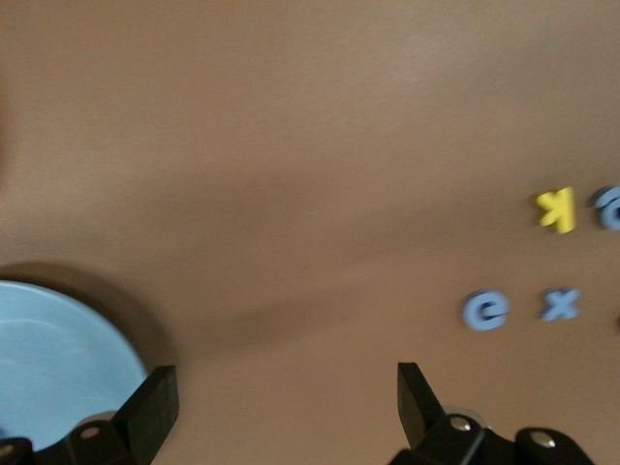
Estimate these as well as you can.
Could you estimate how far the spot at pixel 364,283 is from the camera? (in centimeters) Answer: 28 cm
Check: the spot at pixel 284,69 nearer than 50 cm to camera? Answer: yes
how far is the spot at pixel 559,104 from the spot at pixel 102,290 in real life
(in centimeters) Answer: 35 cm
